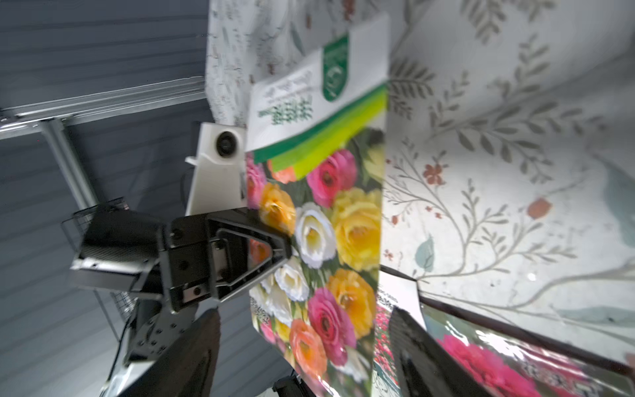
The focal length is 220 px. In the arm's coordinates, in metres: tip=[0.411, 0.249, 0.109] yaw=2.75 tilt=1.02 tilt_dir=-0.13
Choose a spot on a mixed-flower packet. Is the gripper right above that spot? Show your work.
Mixed-flower packet: pixel (314, 148)
Spot straight below the gripper: (343, 297)
Offset right in the picture ≈ -0.046 m
Offset up in the picture ≈ 0.048 m
Picture right, in the arm's axes = (cos(yaw), sin(yaw)) = (cos(2.75), sin(2.75)) = (-0.924, 0.382)
Picture up, in the arm's axes = (-sin(yaw), cos(yaw)) = (-0.382, -0.924)
Move = offset right × picture right + offset up × picture up = -0.046 × (-0.924, 0.382) + 0.048 × (-0.382, -0.924) = (0.024, -0.062) m
New position = tip + move = (0.411, 0.249) + (0.024, -0.062) = (0.435, 0.187) m
Length of the move = √(0.024² + (-0.062)²) = 0.066 m
Lined up (within 0.02 m)? 0.066 ≥ 0.02, so no
